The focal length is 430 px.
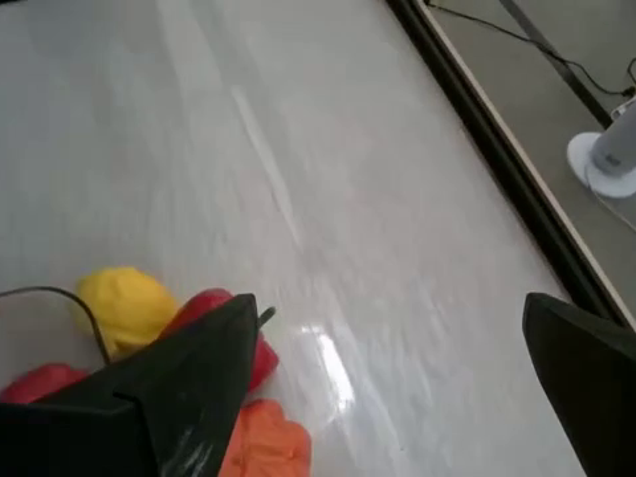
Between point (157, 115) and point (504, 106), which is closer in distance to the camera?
point (157, 115)

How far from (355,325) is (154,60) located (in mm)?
333

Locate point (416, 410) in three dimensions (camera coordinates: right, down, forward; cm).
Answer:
(7.1, 12.4, 30.5)

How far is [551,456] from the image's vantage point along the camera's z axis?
296 mm

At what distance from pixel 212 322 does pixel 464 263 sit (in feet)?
1.03

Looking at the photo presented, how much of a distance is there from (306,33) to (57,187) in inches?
11.82

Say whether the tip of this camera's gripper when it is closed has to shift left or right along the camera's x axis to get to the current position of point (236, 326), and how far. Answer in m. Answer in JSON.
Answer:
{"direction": "left", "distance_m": 0.036}

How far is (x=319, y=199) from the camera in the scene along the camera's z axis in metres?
0.38

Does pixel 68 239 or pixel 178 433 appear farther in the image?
pixel 68 239

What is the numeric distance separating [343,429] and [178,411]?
9.87 inches

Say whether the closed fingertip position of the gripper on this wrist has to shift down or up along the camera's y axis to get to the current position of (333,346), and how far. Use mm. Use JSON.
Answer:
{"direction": "down", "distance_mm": 61}

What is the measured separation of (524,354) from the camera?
331mm

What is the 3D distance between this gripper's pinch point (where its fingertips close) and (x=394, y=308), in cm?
24.0

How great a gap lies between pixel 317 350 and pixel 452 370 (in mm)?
104

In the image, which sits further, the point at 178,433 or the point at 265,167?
the point at 265,167

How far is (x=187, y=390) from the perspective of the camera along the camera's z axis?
7.3 centimetres

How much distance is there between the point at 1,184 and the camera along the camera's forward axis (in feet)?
1.19

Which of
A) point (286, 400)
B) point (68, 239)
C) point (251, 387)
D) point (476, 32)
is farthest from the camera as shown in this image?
point (476, 32)

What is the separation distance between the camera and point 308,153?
0.41 m

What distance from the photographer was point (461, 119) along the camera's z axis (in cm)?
44.6

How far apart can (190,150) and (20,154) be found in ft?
0.45

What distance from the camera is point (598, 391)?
0.08m

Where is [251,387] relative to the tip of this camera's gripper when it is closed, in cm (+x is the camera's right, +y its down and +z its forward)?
(-5.7, 6.7, 14.4)

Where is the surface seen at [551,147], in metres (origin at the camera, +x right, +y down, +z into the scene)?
(0.963, -0.374, 1.712)

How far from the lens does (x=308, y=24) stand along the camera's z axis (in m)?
0.50

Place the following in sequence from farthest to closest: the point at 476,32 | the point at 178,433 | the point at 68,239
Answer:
the point at 476,32 → the point at 68,239 → the point at 178,433

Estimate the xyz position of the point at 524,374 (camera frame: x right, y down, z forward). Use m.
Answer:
(0.160, 0.106, 0.323)
